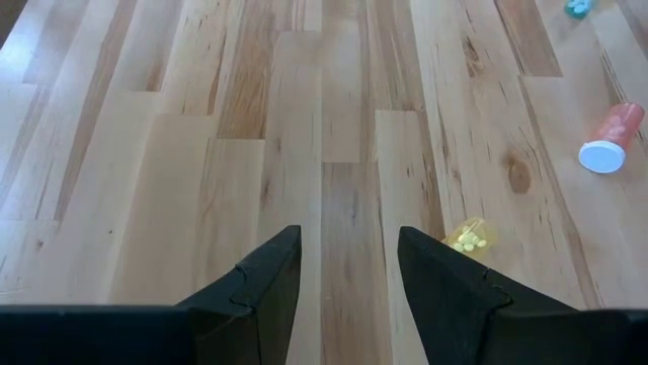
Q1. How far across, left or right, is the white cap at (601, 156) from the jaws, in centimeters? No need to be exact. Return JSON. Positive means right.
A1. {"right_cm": 20}

